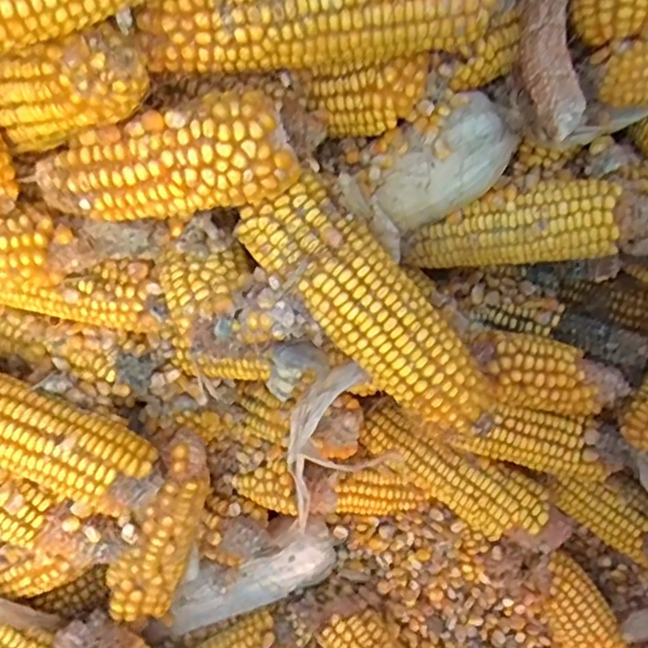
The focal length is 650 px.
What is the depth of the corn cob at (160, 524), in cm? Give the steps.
Edge pixels: (199, 438), (120, 623)
True size ≈ 13.6 cm
Size in the image = √((199 - 120)² + (623 - 438)²) = 201 px
Distance = focal length × true size / size in the image = 650 × 13.6 / 201 = 44.0 cm
